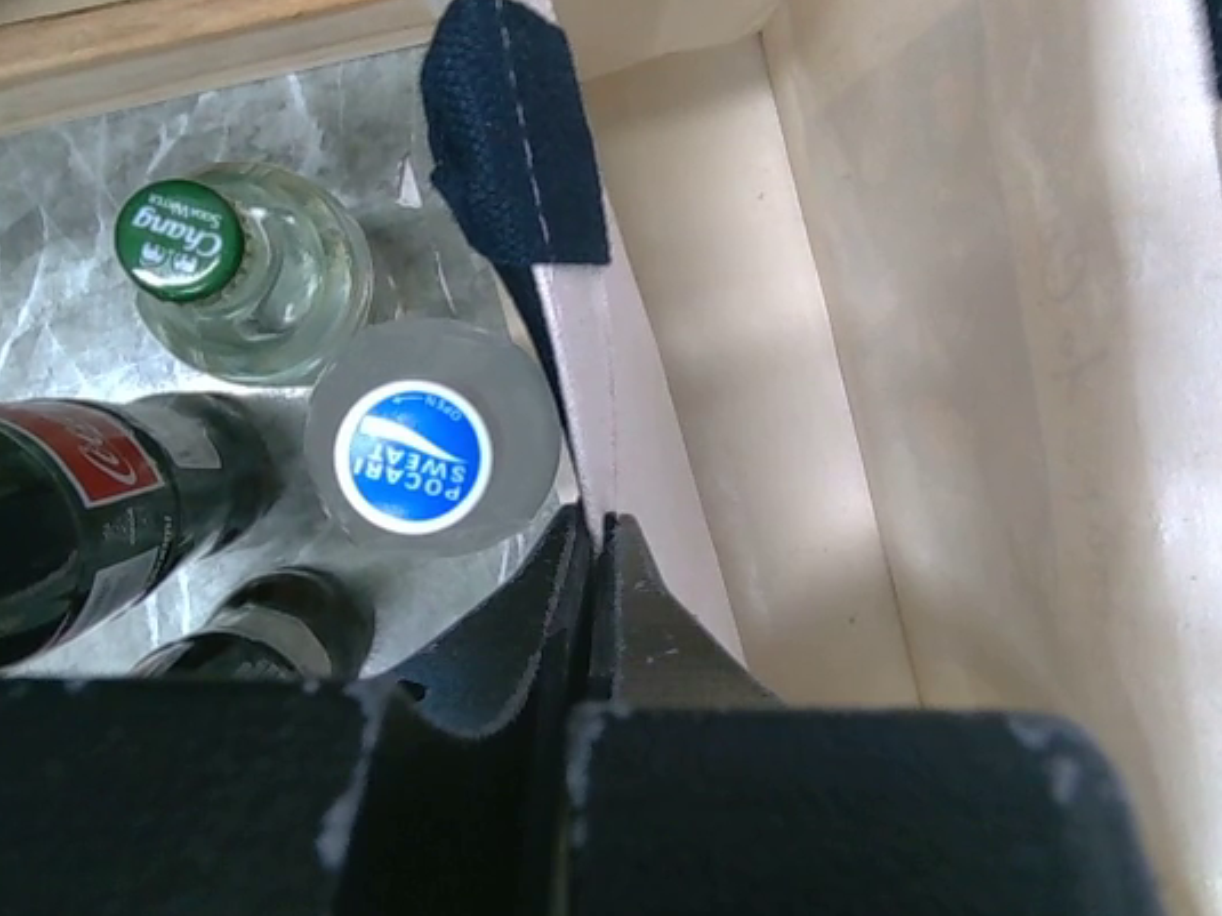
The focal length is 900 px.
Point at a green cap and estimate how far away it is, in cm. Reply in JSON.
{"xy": [177, 234], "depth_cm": 19.5}
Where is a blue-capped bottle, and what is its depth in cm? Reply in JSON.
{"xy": [430, 419], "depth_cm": 16.8}
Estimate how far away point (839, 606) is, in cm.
40.2
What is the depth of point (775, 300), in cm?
39.0
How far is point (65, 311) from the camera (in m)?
0.347
